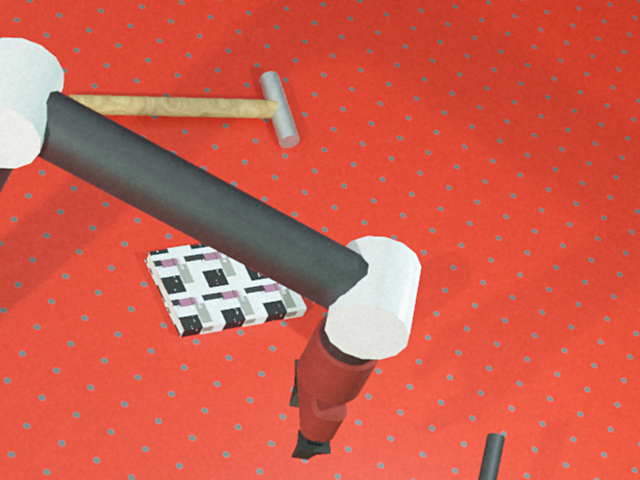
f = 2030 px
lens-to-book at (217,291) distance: 2.46 meters
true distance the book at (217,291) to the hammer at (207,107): 0.29 meters
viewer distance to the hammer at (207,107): 2.64 meters
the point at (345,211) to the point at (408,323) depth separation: 0.73 meters
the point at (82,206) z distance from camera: 2.49 meters
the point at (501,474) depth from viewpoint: 2.47 meters
